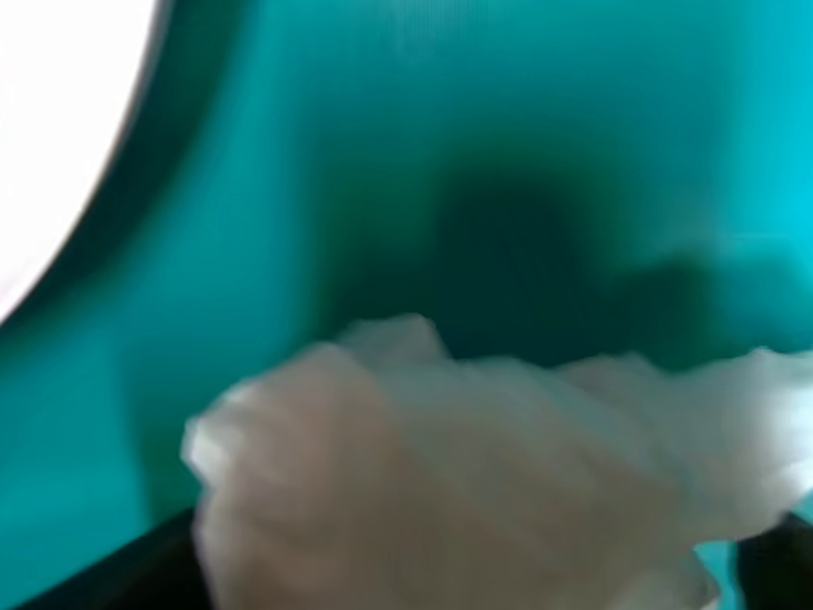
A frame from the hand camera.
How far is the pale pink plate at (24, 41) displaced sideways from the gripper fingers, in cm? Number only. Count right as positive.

-6.2

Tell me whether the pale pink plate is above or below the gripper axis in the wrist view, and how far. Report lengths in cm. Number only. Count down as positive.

-6.9

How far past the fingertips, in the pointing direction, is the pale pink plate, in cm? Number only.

1.6

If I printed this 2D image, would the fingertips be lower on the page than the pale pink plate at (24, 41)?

yes

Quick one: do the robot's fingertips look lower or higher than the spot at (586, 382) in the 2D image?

lower

